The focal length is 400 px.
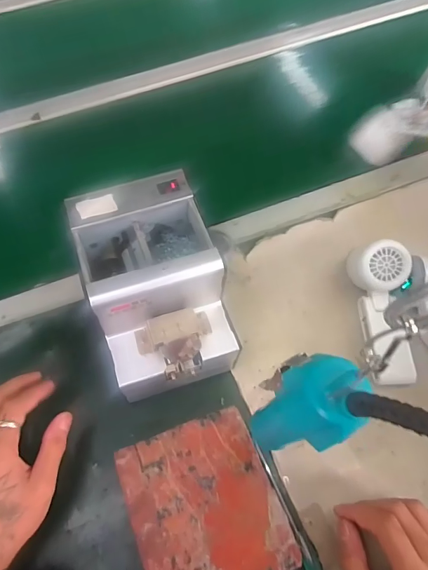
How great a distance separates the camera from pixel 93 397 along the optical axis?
17.27 inches

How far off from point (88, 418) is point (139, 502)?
0.381 feet

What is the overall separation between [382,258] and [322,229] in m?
0.103

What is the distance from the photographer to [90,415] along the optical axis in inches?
17.00

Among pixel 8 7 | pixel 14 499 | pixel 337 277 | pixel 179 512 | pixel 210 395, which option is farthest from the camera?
pixel 8 7

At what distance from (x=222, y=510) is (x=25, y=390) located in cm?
21.5

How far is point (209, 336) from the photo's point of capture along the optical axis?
0.393 meters

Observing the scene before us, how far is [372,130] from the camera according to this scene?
540 millimetres

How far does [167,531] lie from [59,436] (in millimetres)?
129

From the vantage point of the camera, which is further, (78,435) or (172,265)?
(78,435)

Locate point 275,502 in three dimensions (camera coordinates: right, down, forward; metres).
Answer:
(0.054, 0.198, 0.363)

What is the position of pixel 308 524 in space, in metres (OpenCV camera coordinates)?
(0.088, 0.232, 0.388)

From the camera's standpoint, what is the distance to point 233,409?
1.307ft

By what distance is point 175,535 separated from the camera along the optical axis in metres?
0.344

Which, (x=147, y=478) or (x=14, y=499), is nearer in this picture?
(x=14, y=499)

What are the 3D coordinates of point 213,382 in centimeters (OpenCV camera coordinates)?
(-0.3, 11.0, 44.4)

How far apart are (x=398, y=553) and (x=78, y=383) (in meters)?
0.339

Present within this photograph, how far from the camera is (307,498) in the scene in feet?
1.312

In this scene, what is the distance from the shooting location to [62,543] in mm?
363

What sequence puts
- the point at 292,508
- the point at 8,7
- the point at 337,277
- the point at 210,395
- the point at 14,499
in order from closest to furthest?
1. the point at 14,499
2. the point at 292,508
3. the point at 210,395
4. the point at 337,277
5. the point at 8,7

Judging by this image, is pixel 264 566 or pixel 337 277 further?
pixel 337 277

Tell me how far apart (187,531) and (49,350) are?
246 mm

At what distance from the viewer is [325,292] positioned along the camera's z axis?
515mm
